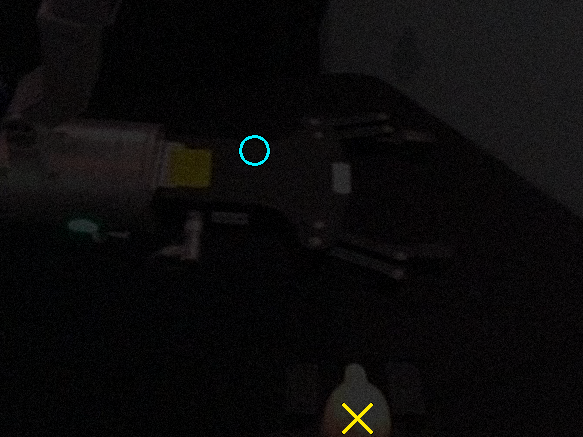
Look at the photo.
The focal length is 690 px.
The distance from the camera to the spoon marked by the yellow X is 14.5 cm.
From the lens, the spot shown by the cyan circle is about 35.8 cm away.
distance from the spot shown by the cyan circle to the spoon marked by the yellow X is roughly 22.9 cm
